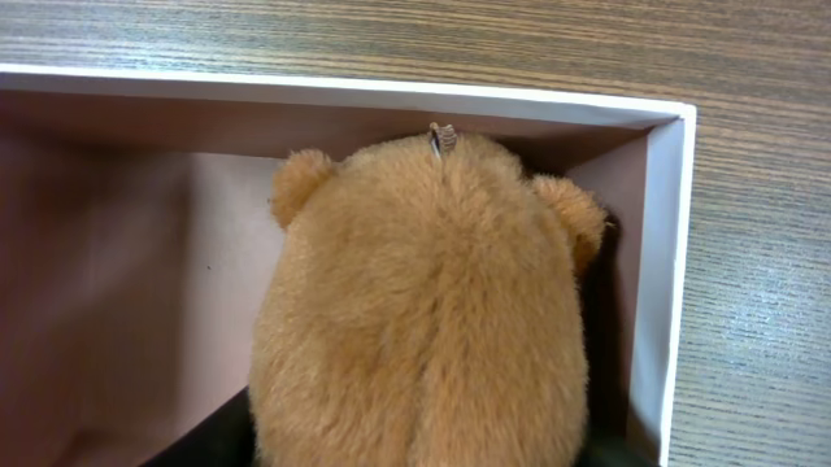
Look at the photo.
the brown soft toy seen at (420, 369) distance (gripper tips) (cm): 3
